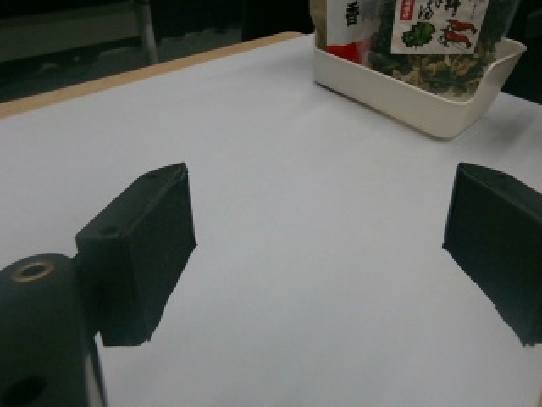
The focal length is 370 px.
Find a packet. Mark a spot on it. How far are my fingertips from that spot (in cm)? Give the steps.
Where the fingertips would meet: at (312, 187), depth ≈ 10.8 cm
Packet: at (424, 41), depth ≈ 42.0 cm
Forward = object depth − fingertip depth = 42.0 − 10.8 = 31.2 cm
Right of the fingertips ≈ 14.2 cm
Down from the fingertips ≈ -18.2 cm
Distance = √(forward² + right² + down²) = √(31.2² + 14.2² + (-18.2)²) = 38.8 cm
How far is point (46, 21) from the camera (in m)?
1.47
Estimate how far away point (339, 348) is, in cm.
22.5
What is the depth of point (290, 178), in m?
0.35
